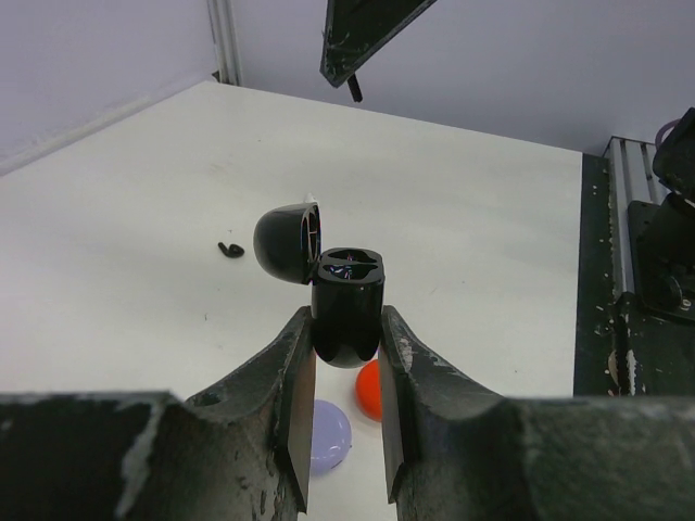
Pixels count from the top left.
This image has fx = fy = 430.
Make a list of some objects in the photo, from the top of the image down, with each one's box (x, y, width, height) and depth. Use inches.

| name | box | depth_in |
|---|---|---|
| small black object | [254, 203, 130, 164] | 4.6 |
| small black object | [218, 242, 26, 16] | 17.1 |
| blue round object | [311, 399, 41, 76] | 10.9 |

